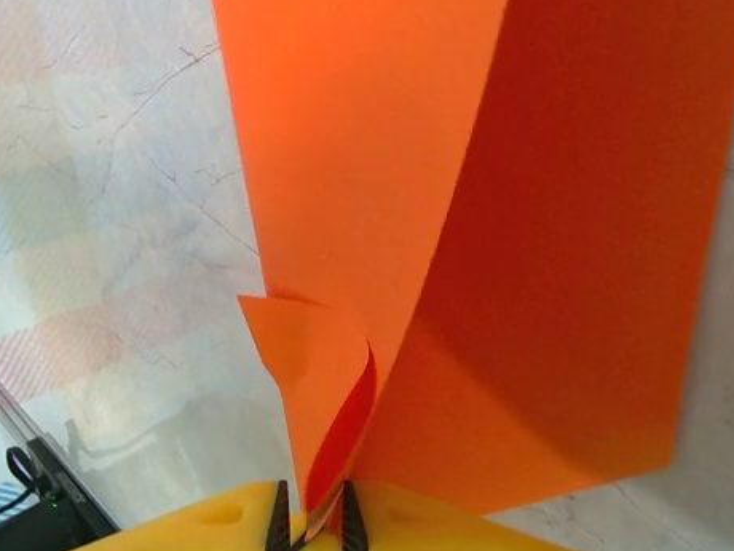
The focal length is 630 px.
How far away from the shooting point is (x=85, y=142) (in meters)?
0.213

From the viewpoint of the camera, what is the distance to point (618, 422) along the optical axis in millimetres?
95

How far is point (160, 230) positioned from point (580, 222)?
140 mm

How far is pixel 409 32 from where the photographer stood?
0.318ft

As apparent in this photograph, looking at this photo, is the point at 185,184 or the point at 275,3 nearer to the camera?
the point at 275,3

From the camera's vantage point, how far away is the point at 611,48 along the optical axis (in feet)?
0.254

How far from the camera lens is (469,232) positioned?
0.325 ft

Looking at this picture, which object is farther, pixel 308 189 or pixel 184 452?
pixel 184 452

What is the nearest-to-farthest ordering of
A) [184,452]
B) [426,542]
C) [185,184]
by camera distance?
1. [426,542]
2. [185,184]
3. [184,452]

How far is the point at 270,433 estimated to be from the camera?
0.182m

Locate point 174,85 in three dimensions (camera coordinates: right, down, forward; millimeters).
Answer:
(-49, -49, 157)

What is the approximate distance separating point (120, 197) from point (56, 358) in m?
0.193

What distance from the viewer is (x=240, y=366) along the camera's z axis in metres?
0.181

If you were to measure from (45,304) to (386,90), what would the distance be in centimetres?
29.5

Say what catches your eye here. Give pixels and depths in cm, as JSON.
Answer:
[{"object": "paper", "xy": [441, 131], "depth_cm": 9.8}]

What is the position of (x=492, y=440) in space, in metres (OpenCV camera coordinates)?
(0.021, 0.028, 0.110)

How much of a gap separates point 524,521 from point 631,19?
0.086 m

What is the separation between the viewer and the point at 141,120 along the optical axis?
17.6cm
